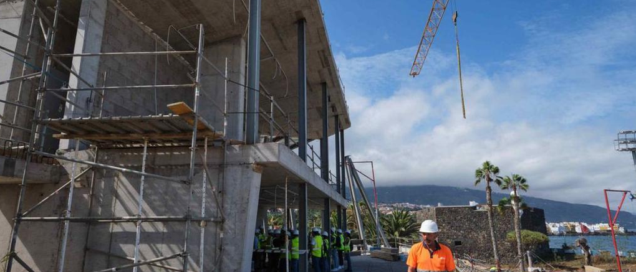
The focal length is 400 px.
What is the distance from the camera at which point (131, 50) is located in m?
12.1

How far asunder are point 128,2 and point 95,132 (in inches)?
233

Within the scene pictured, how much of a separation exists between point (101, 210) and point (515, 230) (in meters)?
38.9

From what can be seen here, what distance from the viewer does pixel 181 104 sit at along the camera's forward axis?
19.8 ft

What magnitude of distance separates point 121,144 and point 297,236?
5182 mm

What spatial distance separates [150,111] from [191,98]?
1.69m

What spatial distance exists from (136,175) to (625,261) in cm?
4951

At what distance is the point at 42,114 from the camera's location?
770cm

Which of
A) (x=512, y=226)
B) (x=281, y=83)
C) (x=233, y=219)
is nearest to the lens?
(x=233, y=219)

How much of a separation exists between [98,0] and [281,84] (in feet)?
30.3

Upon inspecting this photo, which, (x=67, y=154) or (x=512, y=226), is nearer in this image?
(x=67, y=154)

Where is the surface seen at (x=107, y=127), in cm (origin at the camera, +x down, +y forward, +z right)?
(-15, 697, -374)

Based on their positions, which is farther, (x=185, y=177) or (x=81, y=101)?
(x=81, y=101)

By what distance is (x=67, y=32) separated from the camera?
1196cm

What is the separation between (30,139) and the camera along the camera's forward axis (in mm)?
6794

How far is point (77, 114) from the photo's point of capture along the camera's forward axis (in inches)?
378

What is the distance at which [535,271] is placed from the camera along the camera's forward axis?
1435 inches

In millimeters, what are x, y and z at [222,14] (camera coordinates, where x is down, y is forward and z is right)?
(-3851, 12403, -3007)

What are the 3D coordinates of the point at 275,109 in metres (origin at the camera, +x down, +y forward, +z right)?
(-1.54, 22.66, -2.47)

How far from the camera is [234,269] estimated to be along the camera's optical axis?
24.9ft

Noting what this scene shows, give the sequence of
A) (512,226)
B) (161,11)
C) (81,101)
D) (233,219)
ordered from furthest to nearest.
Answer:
(512,226)
(161,11)
(81,101)
(233,219)

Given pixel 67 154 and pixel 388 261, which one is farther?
pixel 388 261

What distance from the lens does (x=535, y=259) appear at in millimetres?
40359
